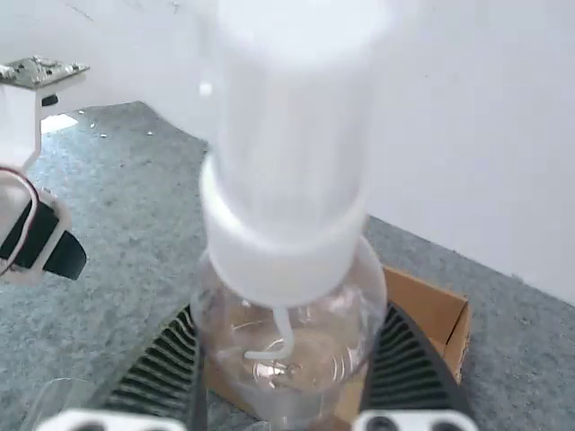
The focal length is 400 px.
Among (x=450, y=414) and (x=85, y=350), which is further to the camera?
(x=85, y=350)

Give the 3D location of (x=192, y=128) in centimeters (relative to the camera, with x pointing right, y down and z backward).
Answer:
(-17.2, -14.5, -67.2)

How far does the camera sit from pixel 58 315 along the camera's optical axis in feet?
1.081

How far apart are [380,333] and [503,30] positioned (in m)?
0.376

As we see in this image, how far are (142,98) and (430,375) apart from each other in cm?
73.8

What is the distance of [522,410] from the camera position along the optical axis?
310 millimetres

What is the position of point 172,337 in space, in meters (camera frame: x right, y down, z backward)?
(-0.030, 0.029, -0.098)

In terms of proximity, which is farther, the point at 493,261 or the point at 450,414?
the point at 493,261

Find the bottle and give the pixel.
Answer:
(287, 337)

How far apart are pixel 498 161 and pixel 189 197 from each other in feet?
1.166

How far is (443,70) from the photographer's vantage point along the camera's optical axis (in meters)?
0.421

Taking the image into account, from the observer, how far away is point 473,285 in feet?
1.376

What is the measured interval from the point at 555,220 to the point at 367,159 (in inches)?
8.41

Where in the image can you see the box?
(432, 309)

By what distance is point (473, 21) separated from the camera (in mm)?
388

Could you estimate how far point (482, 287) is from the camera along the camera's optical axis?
41.8cm

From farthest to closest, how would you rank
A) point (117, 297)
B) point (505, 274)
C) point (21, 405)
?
point (505, 274) > point (117, 297) > point (21, 405)

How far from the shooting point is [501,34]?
0.376 metres

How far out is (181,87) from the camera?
0.651m
